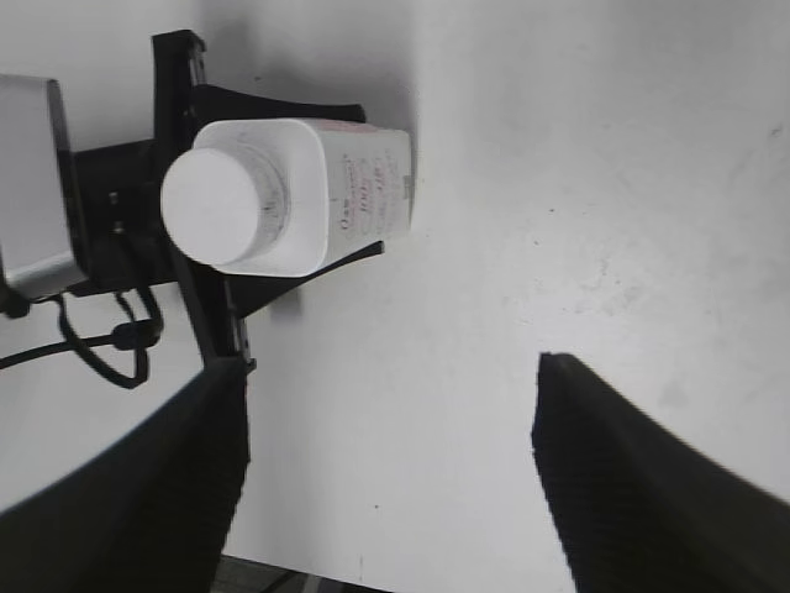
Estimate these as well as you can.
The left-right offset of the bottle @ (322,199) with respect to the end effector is 2 centimetres left.
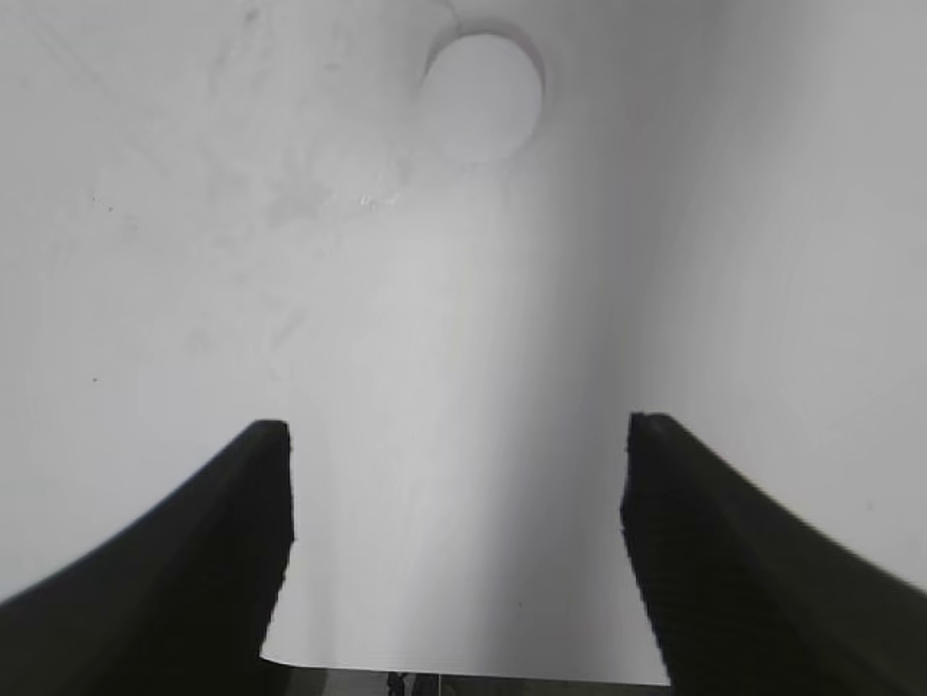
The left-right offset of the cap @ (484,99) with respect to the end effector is 1 centimetre right.
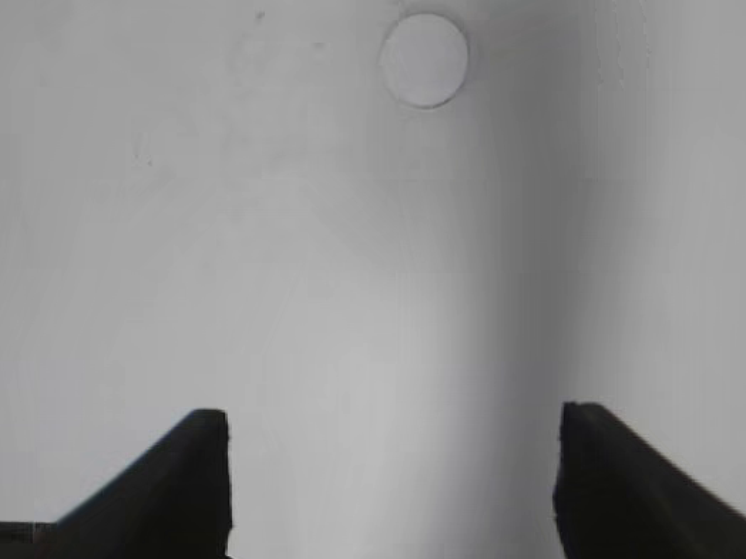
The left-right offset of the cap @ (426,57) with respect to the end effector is 2 centimetres right.
